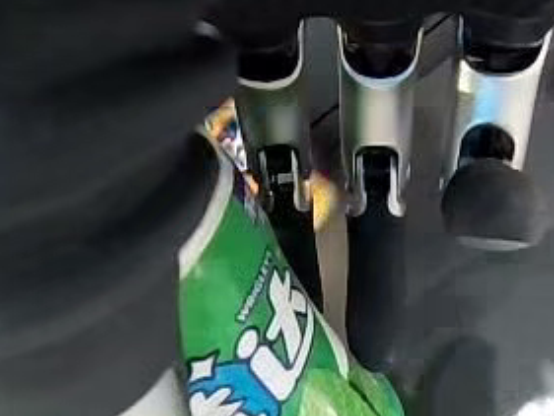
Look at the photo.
Q1. camera to the spot at x=176, y=243 distance pls
[cm]
A1. Roughly 7.1 cm.

Q2. What distance is the spot at x=18, y=389 from the camera at? [cm]
A2. Roughly 6.6 cm.

Q3. the spot at x=363, y=286 further from lens than the spot at x=346, y=363
A3. Yes.

Q4. Guess how far the spot at x=180, y=367 is from the lens. [cm]
A4. Roughly 8.2 cm.

